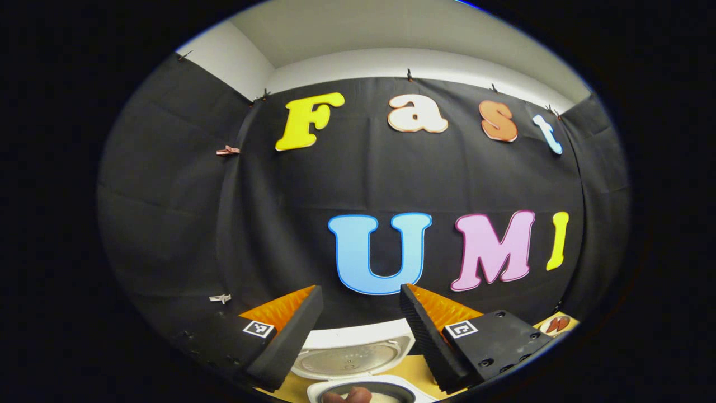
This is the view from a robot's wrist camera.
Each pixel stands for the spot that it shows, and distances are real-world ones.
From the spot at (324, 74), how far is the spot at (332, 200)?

33 in

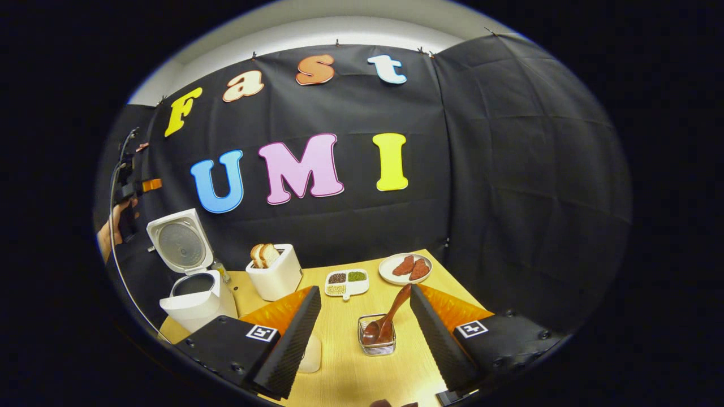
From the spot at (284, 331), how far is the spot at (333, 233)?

30 in

